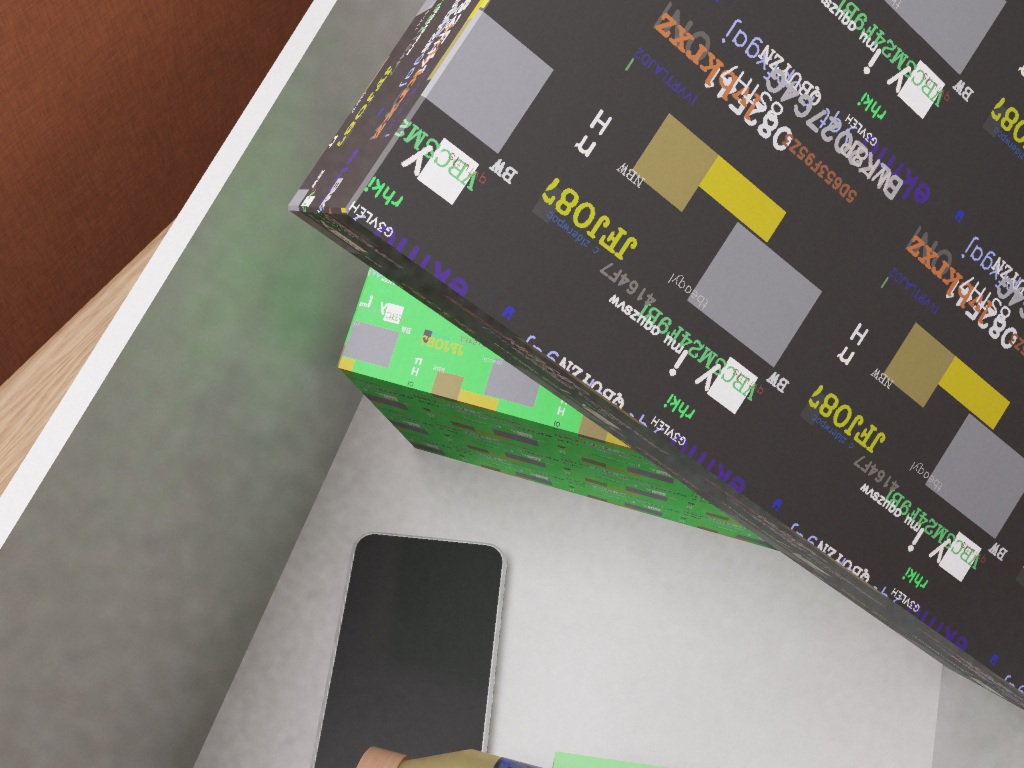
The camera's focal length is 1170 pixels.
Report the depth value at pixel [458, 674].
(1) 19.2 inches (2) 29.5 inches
(1) 19.2 inches
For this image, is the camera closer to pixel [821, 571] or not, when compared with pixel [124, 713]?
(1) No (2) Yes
(2) Yes
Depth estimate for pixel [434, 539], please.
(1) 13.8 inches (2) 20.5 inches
(2) 20.5 inches
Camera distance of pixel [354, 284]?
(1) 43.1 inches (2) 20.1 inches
(2) 20.1 inches
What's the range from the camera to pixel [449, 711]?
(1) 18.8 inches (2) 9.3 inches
(1) 18.8 inches
